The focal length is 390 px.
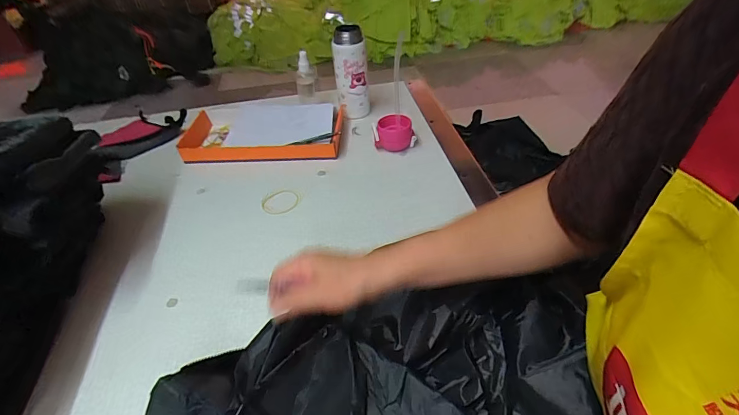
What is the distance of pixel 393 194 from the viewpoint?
667 millimetres

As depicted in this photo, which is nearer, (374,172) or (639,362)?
(639,362)

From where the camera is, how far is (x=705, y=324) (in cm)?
18.8

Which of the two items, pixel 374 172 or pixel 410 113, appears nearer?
pixel 374 172

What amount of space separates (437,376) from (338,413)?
0.108 metres

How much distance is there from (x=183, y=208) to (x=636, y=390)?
2.182 ft

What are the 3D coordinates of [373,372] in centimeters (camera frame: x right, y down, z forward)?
(0.4, 16.5, 38.6)

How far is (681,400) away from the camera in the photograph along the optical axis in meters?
0.197

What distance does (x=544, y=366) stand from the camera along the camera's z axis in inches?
14.53

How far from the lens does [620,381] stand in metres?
0.241

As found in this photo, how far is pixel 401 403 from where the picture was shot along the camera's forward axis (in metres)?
0.365

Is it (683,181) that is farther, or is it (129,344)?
(129,344)

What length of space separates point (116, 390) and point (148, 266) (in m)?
0.184

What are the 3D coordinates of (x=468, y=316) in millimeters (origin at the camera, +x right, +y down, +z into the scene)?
(112, 122, 432)

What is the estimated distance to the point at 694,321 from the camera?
0.634 feet

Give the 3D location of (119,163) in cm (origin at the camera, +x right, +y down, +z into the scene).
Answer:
(-51.1, -9.0, 78.9)

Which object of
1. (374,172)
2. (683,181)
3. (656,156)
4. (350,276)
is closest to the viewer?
(683,181)

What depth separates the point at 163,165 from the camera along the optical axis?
784 mm

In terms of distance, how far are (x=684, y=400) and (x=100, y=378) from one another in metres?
0.543

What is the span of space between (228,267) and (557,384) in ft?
1.441

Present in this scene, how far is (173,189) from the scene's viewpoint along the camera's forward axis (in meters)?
0.715

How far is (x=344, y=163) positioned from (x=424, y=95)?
460 millimetres

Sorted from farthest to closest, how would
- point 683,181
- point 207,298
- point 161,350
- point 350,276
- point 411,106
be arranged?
point 411,106, point 207,298, point 161,350, point 350,276, point 683,181
